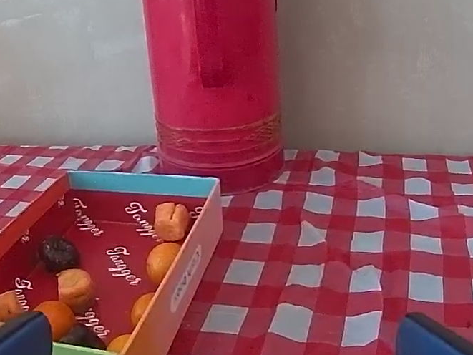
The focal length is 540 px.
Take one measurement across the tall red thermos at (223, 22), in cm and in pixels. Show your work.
True size ≈ 14.6 cm
Edges: (144, 25), (277, 21)
Size in the image = √((277 - 144)² + (25 - 21)²) = 133 px
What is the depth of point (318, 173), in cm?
63.3
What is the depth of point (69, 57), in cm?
75.4
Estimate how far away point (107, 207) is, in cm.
55.9
